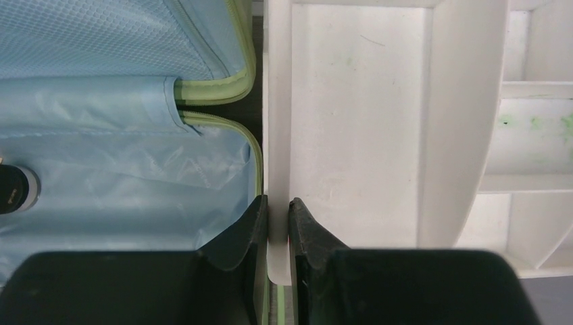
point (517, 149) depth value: 0.220 metres.
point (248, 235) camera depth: 0.091 metres.
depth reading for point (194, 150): 0.371 metres.
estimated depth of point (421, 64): 0.193 metres.
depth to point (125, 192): 0.382 metres.
